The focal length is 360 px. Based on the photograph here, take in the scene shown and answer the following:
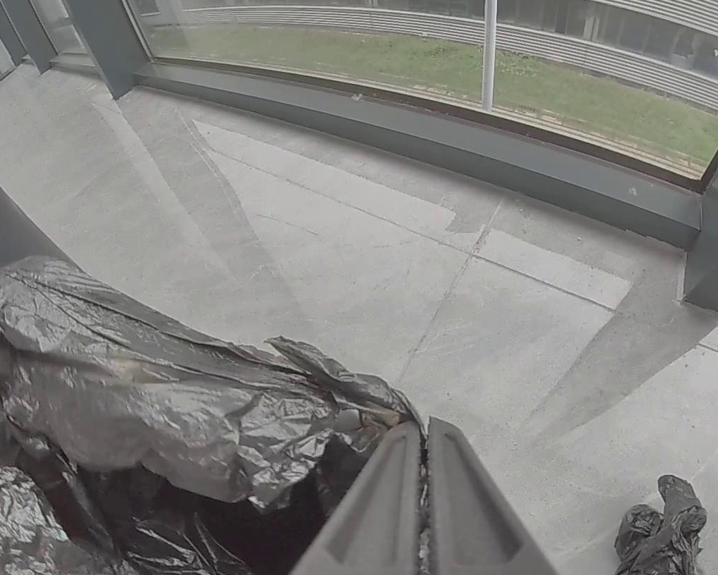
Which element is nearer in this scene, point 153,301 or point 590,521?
point 590,521

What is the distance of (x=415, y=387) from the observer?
1.206ft

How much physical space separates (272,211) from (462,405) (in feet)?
1.242

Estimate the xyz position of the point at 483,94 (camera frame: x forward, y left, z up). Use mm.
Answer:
(459, -175, 277)

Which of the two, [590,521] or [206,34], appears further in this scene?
[206,34]

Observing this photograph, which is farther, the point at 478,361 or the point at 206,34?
the point at 206,34

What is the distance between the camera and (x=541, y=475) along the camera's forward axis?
0.295 m

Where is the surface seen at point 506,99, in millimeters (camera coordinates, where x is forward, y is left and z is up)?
(442, -204, 264)

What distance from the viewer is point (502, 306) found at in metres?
0.389

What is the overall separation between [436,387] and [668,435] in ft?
0.796

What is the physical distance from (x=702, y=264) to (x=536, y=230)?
0.209 meters

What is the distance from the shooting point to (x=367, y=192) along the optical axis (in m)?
0.521

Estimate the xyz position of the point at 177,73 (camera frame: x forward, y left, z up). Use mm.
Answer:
(826, 500, 538)

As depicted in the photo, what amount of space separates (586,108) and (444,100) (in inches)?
8.65

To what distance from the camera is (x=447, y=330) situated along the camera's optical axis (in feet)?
1.280

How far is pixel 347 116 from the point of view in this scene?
0.557 m

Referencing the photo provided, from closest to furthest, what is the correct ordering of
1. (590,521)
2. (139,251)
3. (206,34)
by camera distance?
(590,521)
(139,251)
(206,34)

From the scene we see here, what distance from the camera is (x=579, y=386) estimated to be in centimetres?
32.5

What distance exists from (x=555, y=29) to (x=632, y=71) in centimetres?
10.5

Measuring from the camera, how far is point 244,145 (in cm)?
64.9

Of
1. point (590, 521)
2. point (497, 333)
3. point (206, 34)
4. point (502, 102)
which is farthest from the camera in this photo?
point (206, 34)

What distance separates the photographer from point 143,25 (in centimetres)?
83.1

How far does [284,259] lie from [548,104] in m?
0.415
